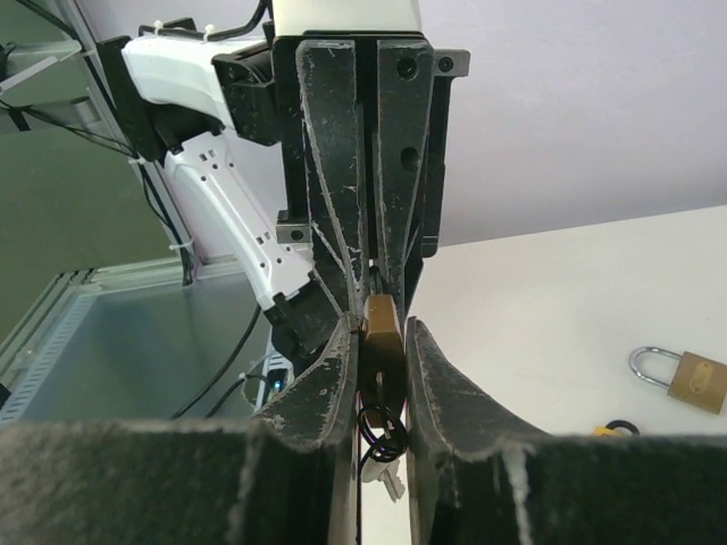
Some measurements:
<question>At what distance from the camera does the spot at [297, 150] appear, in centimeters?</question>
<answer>20.7 cm</answer>
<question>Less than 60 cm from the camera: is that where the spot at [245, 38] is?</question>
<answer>yes</answer>
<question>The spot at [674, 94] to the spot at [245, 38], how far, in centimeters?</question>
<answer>66.9 cm</answer>
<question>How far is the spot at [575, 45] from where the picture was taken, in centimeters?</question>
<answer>68.2 cm</answer>
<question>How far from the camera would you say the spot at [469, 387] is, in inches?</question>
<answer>3.6 in</answer>
